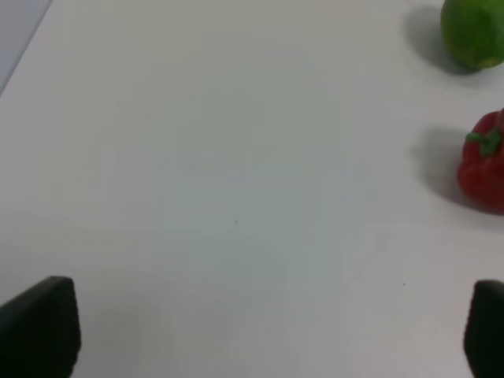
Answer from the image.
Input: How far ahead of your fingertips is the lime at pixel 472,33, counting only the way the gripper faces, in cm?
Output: Approx. 34.4 cm.
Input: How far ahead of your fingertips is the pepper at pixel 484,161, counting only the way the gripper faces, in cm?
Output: Approx. 25.0 cm.
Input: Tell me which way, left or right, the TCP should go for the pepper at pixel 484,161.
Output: Right, judging by the image.
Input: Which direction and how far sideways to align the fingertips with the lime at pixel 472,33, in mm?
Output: Close to 190 mm right.
